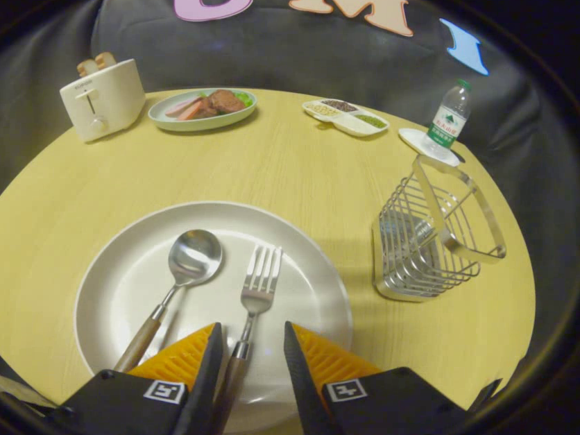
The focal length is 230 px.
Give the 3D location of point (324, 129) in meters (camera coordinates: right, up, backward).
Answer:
(0.068, 0.186, -0.389)

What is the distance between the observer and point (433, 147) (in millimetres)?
375

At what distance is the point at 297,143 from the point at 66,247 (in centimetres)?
37.5

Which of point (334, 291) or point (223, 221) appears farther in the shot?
point (223, 221)

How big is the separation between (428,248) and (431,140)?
0.963 ft

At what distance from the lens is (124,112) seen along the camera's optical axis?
0.309 meters

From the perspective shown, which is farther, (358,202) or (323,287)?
(358,202)

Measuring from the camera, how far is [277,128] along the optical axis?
14.69 inches

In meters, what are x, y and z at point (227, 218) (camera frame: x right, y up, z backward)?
(-0.058, -0.001, -0.209)

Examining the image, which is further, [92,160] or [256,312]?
[92,160]

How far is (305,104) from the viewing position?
16.97 inches

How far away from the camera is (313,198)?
0.895 feet

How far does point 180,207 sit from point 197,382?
0.175 m

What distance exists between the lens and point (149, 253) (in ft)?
0.596

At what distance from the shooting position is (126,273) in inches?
6.42

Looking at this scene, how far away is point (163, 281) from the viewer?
169 millimetres

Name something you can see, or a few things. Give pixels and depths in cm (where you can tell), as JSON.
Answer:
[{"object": "white plate", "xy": [309, 270], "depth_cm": 18.5}, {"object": "fork", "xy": [257, 291], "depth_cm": 17.5}, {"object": "divided snack tray", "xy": [345, 116], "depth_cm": 41.6}, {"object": "cream toaster", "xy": [101, 100], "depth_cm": 24.6}, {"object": "wire cutlery holder", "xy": [427, 238]}, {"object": "spoon", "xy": [181, 273], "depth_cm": 17.1}]

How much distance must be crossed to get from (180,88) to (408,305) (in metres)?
0.833
